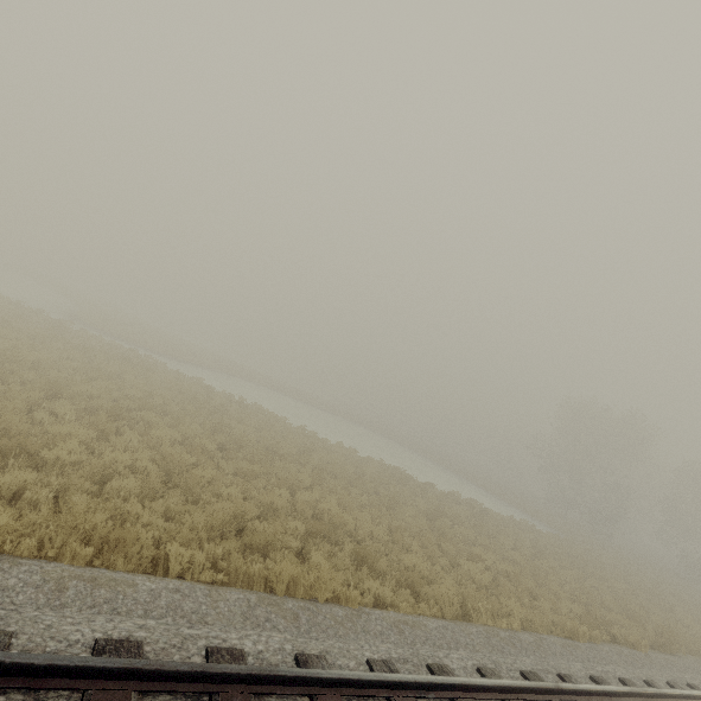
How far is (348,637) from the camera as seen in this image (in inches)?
215

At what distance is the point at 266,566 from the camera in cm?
699

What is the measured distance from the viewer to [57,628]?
3.52m

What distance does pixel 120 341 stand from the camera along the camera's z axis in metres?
30.1

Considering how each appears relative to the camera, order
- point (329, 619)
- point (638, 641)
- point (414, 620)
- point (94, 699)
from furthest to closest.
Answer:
1. point (638, 641)
2. point (414, 620)
3. point (329, 619)
4. point (94, 699)

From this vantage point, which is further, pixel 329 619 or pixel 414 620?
pixel 414 620

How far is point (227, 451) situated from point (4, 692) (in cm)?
962

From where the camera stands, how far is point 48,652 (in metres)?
3.25

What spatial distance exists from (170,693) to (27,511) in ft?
11.6

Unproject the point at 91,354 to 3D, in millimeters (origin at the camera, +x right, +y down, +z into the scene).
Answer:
(-11752, 235, 17269)

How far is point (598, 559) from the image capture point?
23256 millimetres

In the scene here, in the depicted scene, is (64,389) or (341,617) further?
(64,389)

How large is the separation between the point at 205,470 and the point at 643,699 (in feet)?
33.0

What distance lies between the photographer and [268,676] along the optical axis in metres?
3.73

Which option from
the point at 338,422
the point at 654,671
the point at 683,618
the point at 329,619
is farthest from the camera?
the point at 338,422

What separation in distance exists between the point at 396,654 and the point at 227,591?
2.60 m

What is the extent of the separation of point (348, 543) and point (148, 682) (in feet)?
23.2

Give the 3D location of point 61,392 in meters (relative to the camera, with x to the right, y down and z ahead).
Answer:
(-8.51, 1.27, 11.14)

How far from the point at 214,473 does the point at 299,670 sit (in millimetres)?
6188

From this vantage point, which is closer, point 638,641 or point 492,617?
point 492,617
